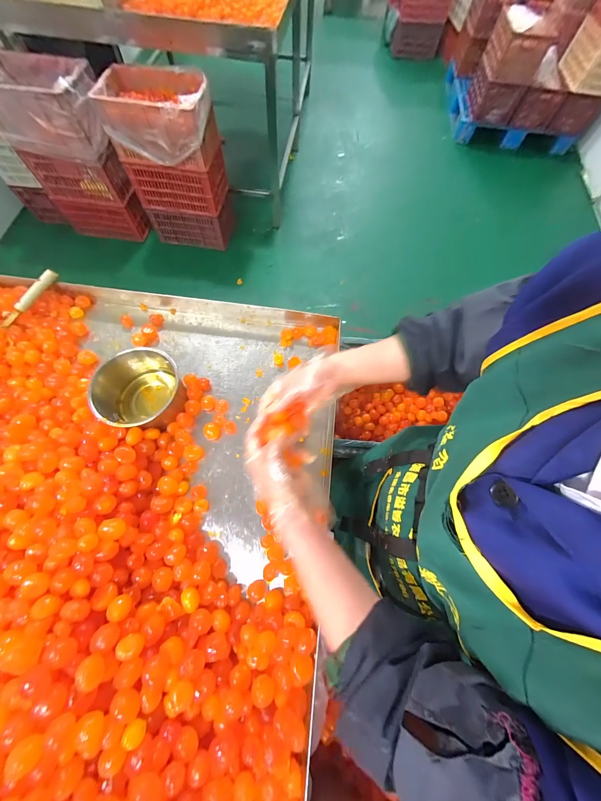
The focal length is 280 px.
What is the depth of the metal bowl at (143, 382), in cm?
52.6
